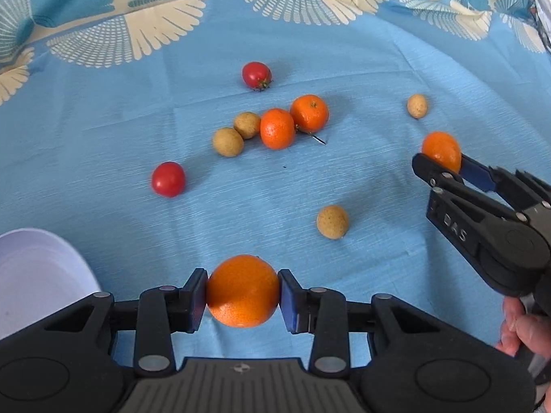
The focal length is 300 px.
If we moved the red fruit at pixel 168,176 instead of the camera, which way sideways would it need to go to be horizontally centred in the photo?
Right
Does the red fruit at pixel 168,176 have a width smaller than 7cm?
Yes
